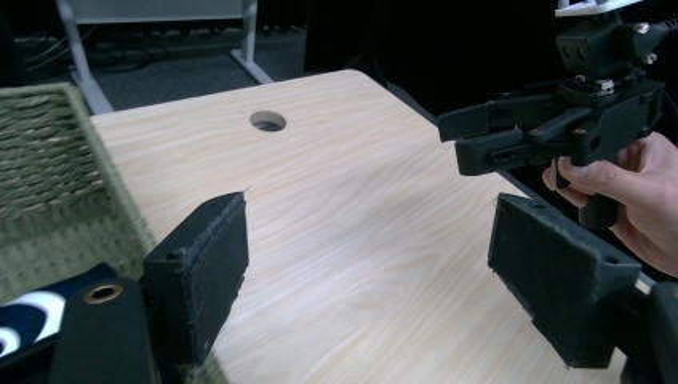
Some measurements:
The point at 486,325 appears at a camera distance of 33.2 cm.
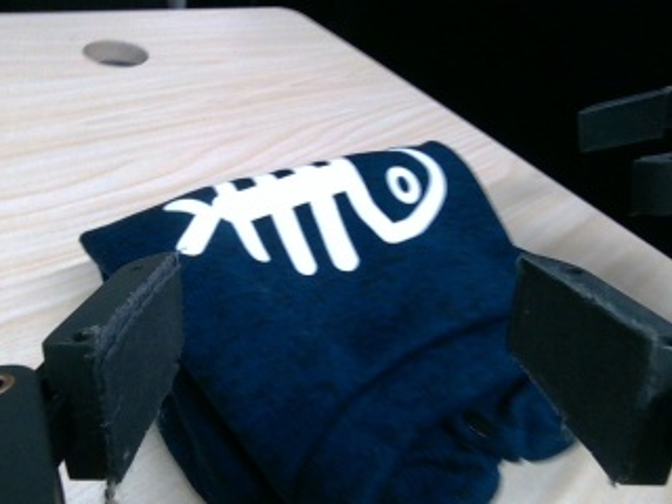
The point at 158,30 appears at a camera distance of 41.0 cm.
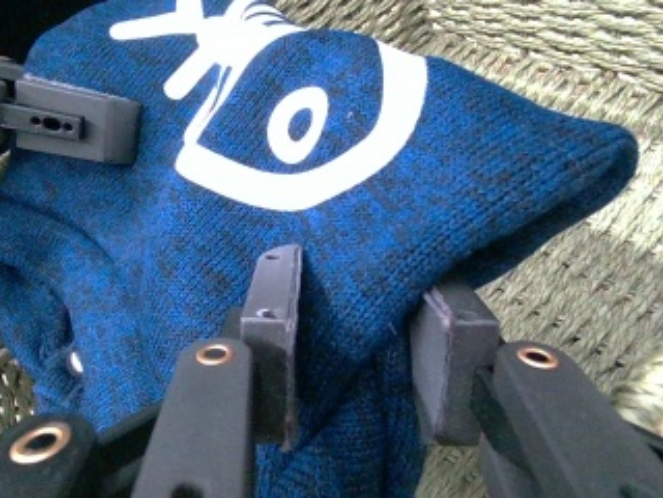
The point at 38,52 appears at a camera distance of 17.4 cm.
